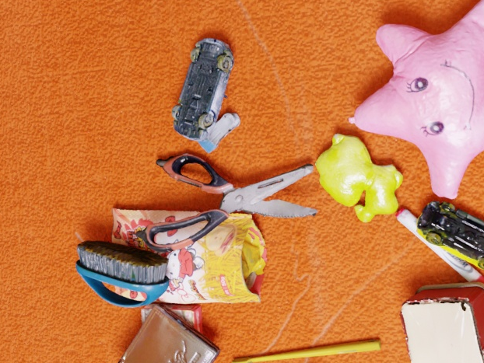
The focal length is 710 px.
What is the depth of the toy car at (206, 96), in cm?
83.7
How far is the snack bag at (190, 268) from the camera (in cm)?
88.4
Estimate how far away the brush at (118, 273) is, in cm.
87.3
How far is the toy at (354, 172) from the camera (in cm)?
80.1
